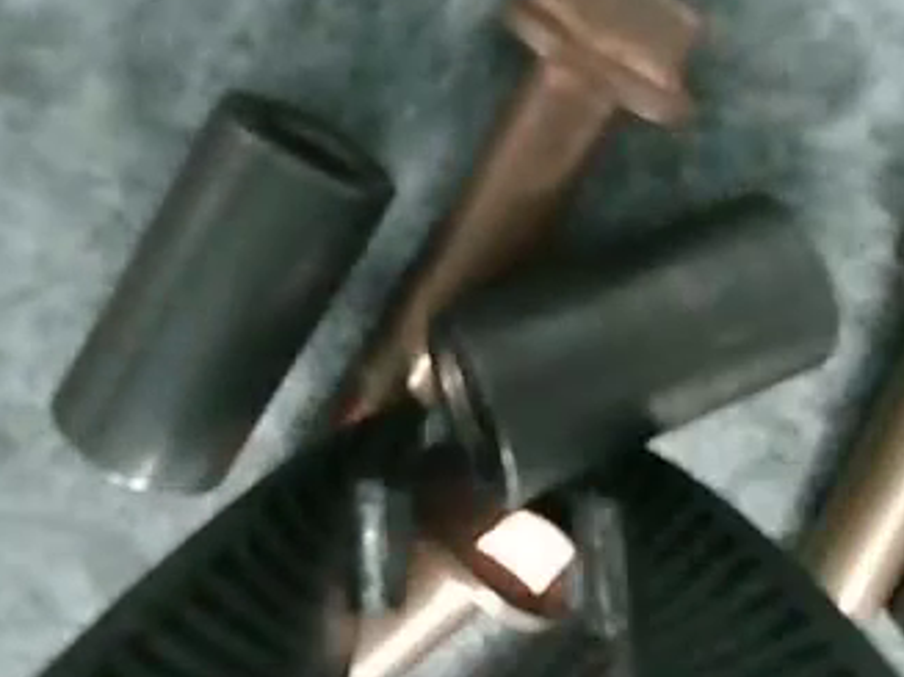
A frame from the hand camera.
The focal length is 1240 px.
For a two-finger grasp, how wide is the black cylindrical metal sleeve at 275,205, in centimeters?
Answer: The black cylindrical metal sleeve at 275,205: about 1.8 centimeters.
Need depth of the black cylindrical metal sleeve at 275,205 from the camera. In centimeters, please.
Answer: 11.6 centimeters or so.
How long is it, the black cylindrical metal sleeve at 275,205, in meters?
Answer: Somewhere around 0.040 meters.
